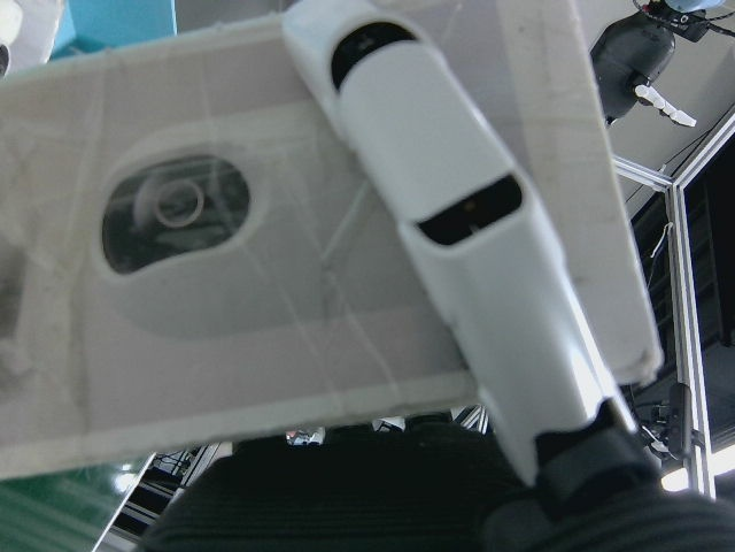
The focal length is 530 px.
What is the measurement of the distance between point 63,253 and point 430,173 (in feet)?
0.46

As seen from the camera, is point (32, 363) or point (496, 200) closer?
point (496, 200)

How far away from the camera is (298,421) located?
0.583 feet

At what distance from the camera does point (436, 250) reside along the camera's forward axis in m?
0.14

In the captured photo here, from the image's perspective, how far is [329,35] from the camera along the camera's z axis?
7.80 inches

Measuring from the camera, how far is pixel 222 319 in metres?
0.18

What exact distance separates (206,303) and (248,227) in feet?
0.10

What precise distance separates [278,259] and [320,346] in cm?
3.5

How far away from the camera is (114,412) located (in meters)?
0.18

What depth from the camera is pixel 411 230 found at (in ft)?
0.47

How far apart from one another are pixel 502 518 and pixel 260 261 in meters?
0.11

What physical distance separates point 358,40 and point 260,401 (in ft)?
0.44

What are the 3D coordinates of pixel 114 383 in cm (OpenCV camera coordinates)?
(-8.8, 3.6, 18.4)

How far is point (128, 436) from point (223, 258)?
0.07 m

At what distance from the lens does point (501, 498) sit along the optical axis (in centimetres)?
15.2

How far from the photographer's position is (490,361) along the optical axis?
0.449 ft

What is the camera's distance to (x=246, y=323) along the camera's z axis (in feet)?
0.59

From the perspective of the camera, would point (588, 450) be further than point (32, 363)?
No

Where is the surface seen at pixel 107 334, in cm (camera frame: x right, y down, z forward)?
(-9.1, 1.9, 18.5)

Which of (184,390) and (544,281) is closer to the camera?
(544,281)

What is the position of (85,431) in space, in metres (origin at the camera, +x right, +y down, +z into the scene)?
(-0.098, 0.053, 0.184)
